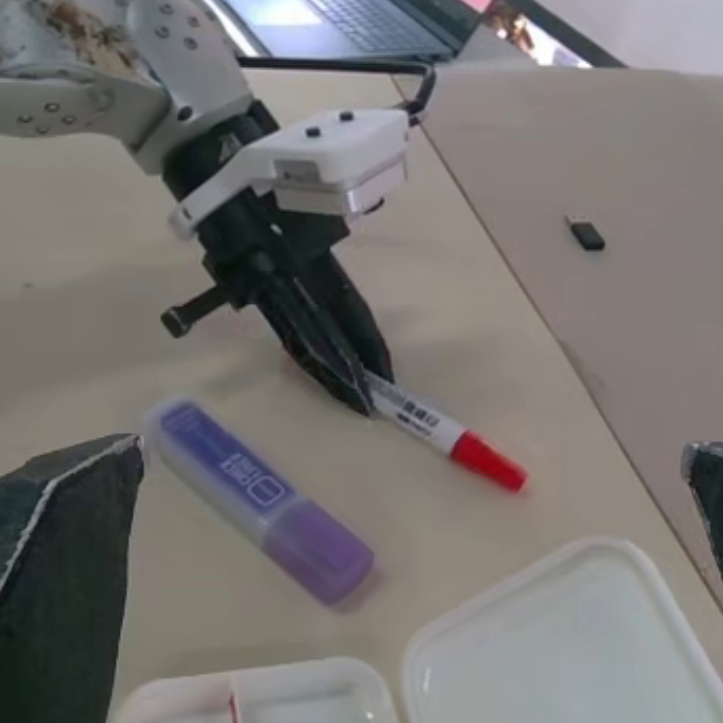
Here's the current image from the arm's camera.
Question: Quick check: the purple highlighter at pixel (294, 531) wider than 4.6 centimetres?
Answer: no

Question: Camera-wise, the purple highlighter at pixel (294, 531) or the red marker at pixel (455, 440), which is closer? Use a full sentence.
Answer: Out of the purple highlighter at pixel (294, 531) and the red marker at pixel (455, 440), closest to the camera is the purple highlighter.

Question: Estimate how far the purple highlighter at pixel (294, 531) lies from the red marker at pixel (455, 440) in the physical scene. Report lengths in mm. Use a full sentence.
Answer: A straight line from the red marker at pixel (455, 440) to the purple highlighter at pixel (294, 531) would be 87 millimetres long.

